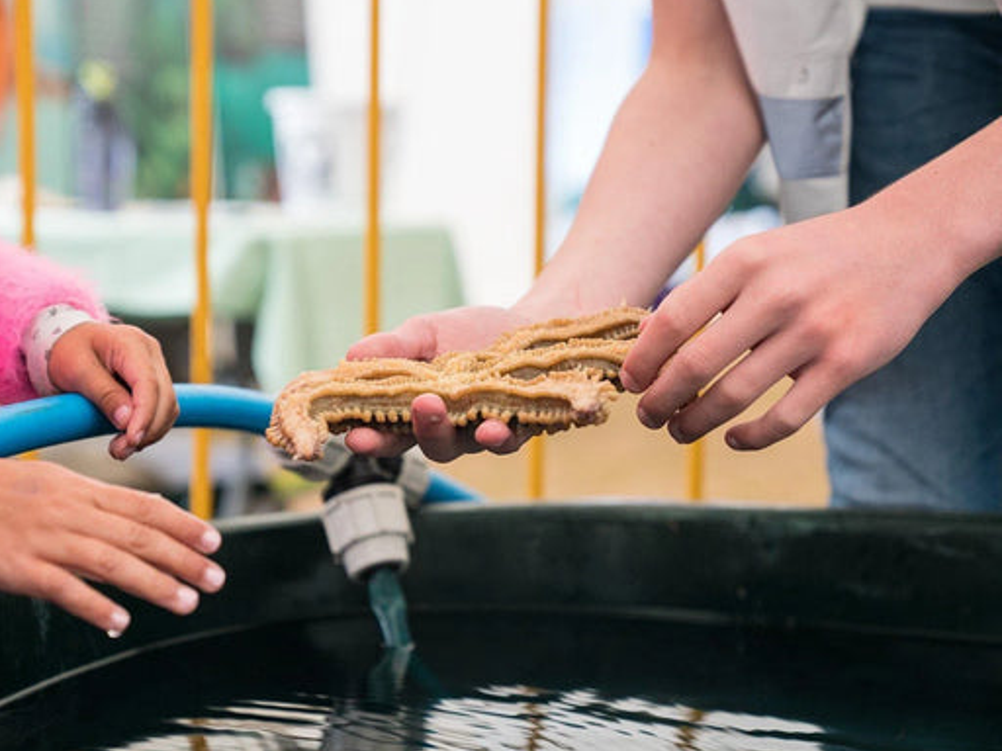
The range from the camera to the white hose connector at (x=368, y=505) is 121 centimetres.
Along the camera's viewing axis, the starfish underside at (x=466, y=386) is 101 centimetres out.
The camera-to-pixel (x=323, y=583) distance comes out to 128 centimetres.
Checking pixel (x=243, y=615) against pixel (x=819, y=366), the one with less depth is pixel (x=819, y=366).
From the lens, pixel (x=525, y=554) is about 129 centimetres away.
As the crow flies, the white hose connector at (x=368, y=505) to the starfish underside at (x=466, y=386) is 22 centimetres.
